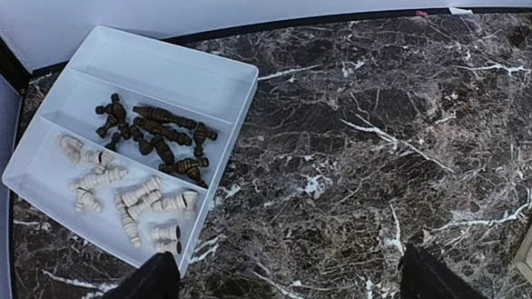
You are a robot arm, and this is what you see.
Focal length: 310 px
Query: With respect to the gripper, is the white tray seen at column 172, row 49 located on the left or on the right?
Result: Left.
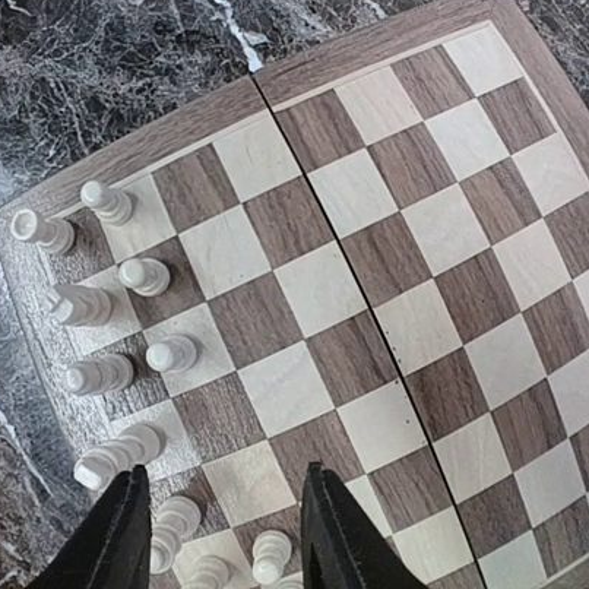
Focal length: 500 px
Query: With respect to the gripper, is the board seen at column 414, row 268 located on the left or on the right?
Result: Right.
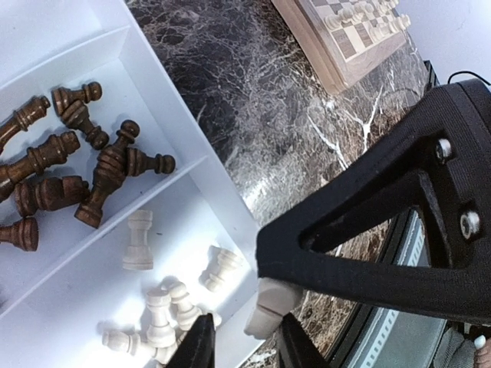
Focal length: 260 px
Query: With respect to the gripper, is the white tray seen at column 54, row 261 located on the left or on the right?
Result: Left.
